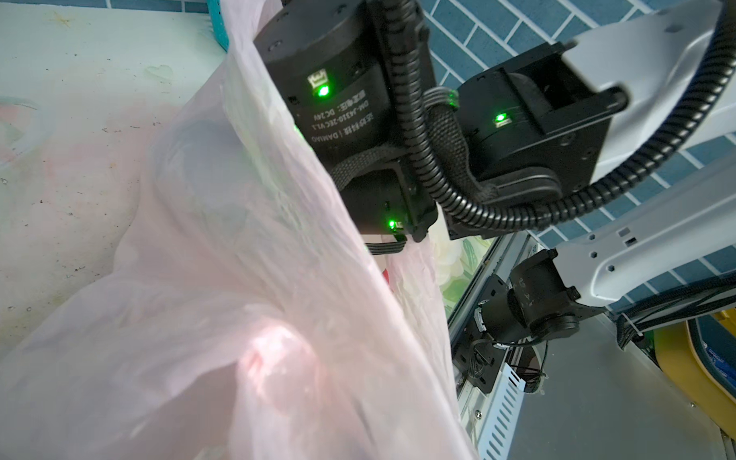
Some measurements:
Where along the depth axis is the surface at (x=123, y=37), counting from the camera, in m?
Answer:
0.419 metres
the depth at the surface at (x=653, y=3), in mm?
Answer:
426 millimetres
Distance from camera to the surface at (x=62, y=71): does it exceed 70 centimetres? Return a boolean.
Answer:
false
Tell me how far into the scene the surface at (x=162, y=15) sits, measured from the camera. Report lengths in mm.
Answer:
486 millimetres
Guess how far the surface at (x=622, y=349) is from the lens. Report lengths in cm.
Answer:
55.7 centimetres
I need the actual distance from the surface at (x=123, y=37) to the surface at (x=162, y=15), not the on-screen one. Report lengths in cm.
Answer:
10.1 centimetres
